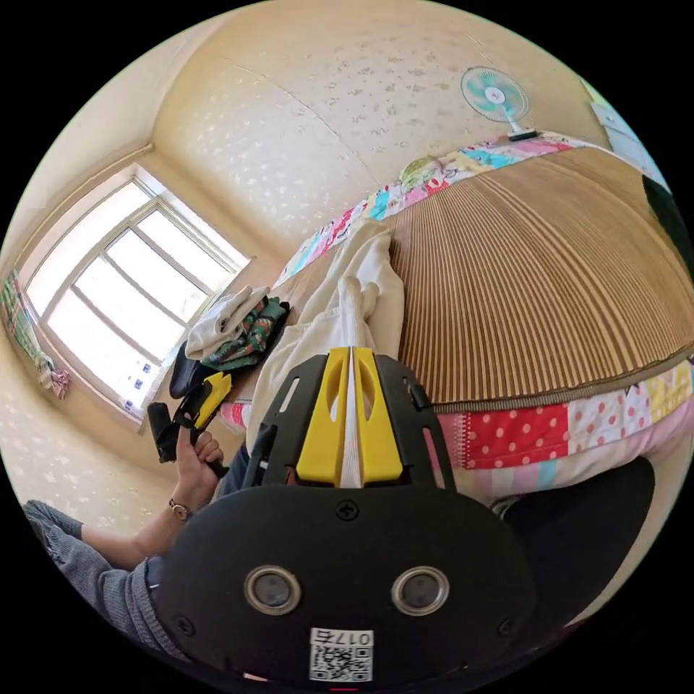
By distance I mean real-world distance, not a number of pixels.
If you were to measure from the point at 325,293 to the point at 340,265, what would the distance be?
94 mm

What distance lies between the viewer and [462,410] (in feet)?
0.640

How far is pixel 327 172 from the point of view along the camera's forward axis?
1204 mm

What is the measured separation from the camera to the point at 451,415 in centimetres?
20.2

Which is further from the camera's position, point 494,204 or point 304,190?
point 304,190

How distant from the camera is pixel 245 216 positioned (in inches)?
65.23

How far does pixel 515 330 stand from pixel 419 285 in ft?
0.669

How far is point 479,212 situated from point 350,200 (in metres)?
1.380

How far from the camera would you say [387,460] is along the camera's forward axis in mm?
62

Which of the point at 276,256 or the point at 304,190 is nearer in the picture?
the point at 304,190

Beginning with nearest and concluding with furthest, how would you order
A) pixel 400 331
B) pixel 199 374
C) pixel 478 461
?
1. pixel 478 461
2. pixel 400 331
3. pixel 199 374

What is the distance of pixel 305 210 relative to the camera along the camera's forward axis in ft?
5.009

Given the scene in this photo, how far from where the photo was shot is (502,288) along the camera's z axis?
238 mm

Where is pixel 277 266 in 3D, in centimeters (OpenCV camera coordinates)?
(-76.9, -94.9, 199.0)

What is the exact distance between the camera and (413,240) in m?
0.488

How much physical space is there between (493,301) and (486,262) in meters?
0.100

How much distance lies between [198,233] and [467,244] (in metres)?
2.387

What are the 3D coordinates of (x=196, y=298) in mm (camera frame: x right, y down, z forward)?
(-1433, -525, 1561)

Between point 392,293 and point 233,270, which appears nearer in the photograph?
point 392,293

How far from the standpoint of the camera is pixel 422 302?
331mm

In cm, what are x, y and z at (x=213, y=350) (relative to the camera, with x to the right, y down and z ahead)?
(-45.4, -1.5, 59.5)

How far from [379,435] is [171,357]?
6.263ft

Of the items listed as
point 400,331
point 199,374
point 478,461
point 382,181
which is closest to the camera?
point 478,461
